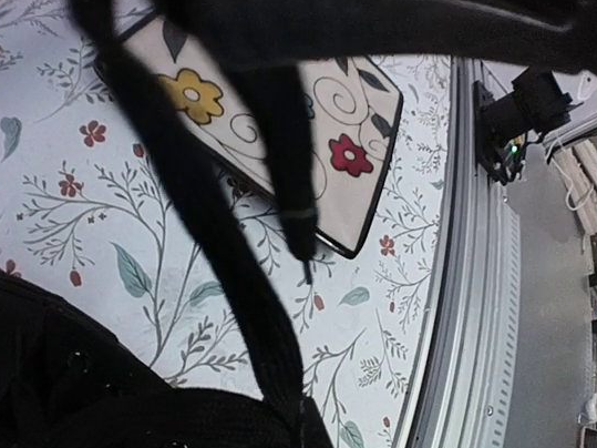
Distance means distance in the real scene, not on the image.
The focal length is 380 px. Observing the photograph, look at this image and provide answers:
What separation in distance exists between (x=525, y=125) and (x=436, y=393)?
37.8 centimetres

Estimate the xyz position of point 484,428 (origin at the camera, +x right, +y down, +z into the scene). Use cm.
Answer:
(18.1, 19.7, 29.9)

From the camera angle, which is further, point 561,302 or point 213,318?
point 561,302

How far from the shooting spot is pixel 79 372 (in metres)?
0.115

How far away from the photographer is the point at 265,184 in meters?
0.225

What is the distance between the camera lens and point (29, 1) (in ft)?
0.601

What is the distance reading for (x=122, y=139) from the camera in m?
0.200

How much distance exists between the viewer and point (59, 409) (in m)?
0.106

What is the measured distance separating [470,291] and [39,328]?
1.163 ft

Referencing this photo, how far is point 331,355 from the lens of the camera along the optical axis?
23.4 centimetres

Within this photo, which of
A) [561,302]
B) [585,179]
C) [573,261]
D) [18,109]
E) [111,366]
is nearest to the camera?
[111,366]

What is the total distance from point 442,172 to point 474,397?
23.2cm

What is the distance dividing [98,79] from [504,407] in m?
0.461

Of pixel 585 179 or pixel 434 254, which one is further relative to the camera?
pixel 585 179

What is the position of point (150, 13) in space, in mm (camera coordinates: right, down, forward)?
(-100, -143, 216)

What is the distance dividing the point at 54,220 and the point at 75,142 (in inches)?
1.86

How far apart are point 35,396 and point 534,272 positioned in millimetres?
552

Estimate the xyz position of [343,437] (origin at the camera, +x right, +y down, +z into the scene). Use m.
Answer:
(0.030, 0.139, 0.219)

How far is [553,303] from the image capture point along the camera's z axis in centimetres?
47.5

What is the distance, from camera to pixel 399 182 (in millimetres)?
334

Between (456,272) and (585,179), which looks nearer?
(456,272)

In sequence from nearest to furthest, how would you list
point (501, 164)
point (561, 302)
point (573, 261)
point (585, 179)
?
point (501, 164) → point (561, 302) → point (573, 261) → point (585, 179)

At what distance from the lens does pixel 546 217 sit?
55.8 cm
